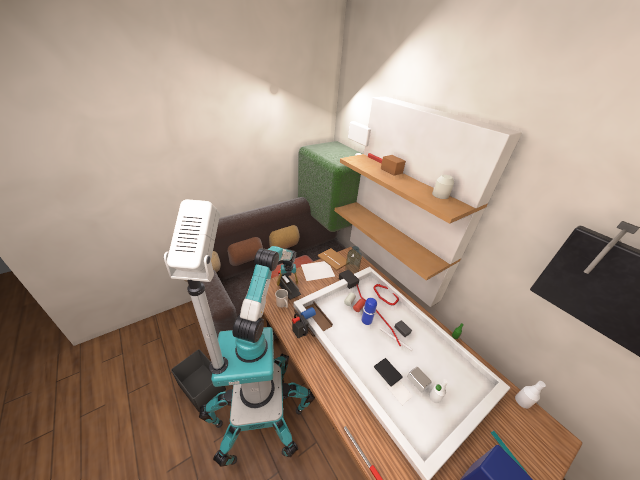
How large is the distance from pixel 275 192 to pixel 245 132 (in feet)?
2.036

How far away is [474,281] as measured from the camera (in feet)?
6.140

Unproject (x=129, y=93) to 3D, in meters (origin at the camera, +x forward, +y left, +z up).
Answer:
(1.633, 1.131, 0.870)

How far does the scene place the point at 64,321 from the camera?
6.943 ft

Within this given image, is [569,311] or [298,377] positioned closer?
[569,311]

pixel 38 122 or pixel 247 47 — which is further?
pixel 247 47

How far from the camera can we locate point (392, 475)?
44.59 inches

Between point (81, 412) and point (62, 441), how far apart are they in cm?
16.8

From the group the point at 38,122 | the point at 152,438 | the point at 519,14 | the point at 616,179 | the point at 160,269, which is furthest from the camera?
the point at 160,269

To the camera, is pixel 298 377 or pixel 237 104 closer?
pixel 237 104

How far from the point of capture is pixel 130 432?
1812 millimetres

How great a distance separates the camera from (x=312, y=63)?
2.157m

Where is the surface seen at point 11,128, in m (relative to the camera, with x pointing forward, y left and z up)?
(1.440, 1.615, 0.584)

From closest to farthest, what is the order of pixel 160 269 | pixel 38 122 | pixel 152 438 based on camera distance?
1. pixel 38 122
2. pixel 152 438
3. pixel 160 269

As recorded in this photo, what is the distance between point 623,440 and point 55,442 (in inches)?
129.28

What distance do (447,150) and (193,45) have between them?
5.430 ft

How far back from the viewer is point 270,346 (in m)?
1.457

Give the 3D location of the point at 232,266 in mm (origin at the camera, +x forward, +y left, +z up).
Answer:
(2412, 767, -232)

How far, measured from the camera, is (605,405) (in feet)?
4.771

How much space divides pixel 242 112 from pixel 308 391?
202.7 centimetres

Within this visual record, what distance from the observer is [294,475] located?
168.8cm

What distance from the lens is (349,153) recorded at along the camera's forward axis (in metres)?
2.375

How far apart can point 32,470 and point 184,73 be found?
256.3 centimetres
